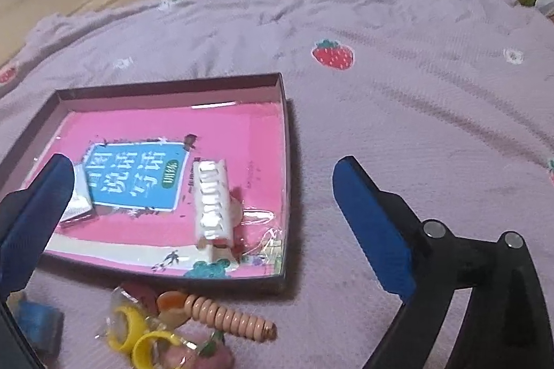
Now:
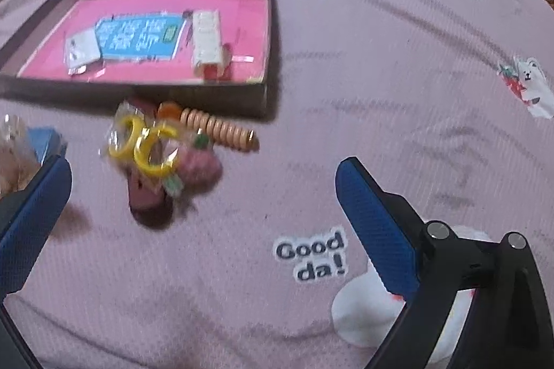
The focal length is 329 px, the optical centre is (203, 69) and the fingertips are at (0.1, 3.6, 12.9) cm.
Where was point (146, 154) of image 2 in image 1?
[148, 352]
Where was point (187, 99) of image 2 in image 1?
[190, 286]
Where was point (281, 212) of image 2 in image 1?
out of view
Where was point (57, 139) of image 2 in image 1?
[52, 316]
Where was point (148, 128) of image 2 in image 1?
[148, 329]
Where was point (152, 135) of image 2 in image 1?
[153, 337]
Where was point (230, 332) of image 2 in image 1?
out of view
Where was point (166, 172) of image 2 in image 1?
out of view
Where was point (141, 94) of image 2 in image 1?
[139, 278]
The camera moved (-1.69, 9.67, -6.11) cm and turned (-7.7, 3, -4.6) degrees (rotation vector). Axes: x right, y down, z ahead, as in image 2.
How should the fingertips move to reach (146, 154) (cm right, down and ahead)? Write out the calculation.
Same point in image 1: (148, 352)
Lens distortion: too large to triangulate
Estimated depth ≈ 22.7 cm
Right of the camera ≈ -4.1 cm
Down from the camera ≈ 6.1 cm
Offset = (right, down, depth) − fingertips = (-4.1, 6.1, 22.7) − (0.1, 3.6, 12.9) = (-4.2, 2.5, 9.8) cm
Would closing now pinch that exact spot? no
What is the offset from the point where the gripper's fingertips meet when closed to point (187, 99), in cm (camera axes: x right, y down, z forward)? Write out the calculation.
Same point in image 1: (190, 286)
Lens distortion: too large to triangulate
Estimated depth ≈ 27.0 cm
Right of the camera = (x − centre x) × depth / focal length = (187 − 203) × 27.0 / 329 = -1.3 cm
Down from the camera = (y − centre y) × depth / focal length = (99 − 69) × 27.0 / 329 = 2.5 cm
Offset = (right, down, depth) − fingertips = (-1.3, 2.5, 27.0) − (0.1, 3.6, 12.9) = (-1.4, -1.1, 14.1) cm
Would closing now pinch that exact spot? no
